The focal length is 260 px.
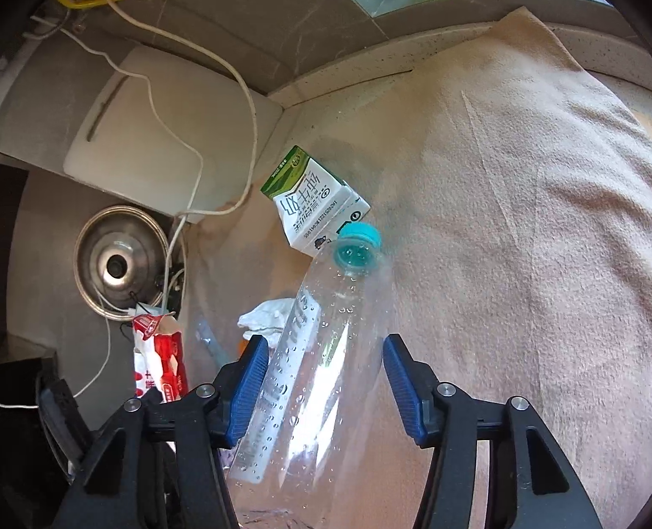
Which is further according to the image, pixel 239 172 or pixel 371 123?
pixel 239 172

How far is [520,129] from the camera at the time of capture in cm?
12.0

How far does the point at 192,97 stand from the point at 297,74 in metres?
0.186

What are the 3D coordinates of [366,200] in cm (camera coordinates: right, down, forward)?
(3.4, -5.4, 21.4)

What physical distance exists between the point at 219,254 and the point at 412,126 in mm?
328

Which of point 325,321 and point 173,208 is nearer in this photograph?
point 325,321

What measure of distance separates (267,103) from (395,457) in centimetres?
53.7

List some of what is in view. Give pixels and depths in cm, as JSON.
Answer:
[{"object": "milk carton", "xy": [313, 202], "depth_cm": 20.3}]

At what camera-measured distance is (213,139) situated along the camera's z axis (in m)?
0.383

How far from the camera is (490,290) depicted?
0.120 metres

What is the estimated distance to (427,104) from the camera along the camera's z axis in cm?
18.5

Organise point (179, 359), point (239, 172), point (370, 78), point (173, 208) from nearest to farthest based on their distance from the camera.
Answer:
point (179, 359) → point (370, 78) → point (173, 208) → point (239, 172)

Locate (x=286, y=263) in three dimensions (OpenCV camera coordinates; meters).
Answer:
(-0.041, -0.002, 0.270)

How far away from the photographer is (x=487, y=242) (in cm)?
12.8

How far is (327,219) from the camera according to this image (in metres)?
0.198

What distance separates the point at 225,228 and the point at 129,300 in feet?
1.334

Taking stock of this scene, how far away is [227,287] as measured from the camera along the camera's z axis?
0.346 metres

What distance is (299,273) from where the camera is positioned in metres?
0.251
